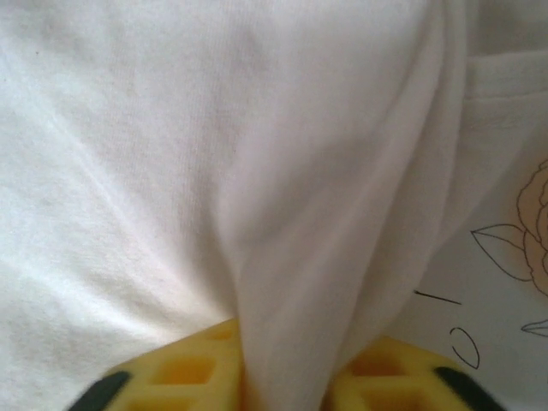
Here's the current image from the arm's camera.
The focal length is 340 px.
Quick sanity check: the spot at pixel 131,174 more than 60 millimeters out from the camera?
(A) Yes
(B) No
A
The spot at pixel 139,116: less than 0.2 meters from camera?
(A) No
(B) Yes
B
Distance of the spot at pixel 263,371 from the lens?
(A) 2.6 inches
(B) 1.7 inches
A
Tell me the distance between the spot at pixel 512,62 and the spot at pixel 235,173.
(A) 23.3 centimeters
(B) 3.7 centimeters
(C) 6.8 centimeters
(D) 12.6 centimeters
C
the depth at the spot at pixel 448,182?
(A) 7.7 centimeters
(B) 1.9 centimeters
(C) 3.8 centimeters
A
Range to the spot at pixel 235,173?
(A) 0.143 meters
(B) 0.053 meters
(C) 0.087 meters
C
